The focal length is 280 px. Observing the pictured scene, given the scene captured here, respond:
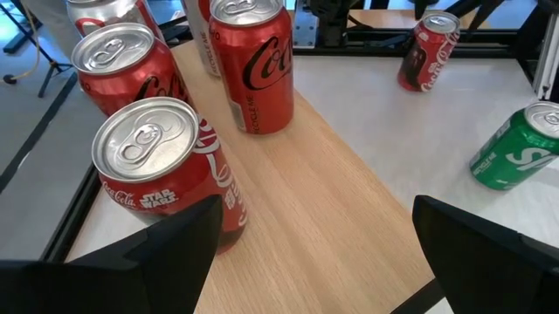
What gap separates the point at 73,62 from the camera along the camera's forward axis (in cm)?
18.3

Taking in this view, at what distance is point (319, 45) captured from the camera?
1.899 ft

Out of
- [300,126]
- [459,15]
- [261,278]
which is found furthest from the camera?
[459,15]

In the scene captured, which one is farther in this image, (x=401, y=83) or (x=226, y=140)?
(x=401, y=83)

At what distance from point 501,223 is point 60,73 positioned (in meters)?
2.491

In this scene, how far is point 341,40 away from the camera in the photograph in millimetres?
568

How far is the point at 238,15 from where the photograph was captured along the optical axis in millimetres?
198

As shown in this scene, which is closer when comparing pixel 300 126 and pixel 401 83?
pixel 300 126

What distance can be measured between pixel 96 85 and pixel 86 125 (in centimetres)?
181.5

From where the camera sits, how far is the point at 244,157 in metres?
0.281

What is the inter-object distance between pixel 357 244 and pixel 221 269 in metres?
0.111

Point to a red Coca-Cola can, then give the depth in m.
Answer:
(256, 65), 0.213 m

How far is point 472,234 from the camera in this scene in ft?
0.236

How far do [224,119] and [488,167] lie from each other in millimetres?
357

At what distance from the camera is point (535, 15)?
0.489 m

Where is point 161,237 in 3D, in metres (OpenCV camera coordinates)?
(-0.031, 0.020, 0.071)

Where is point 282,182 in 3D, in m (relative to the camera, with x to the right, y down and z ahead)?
(0.000, 0.021, 0.263)

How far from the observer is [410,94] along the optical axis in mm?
514
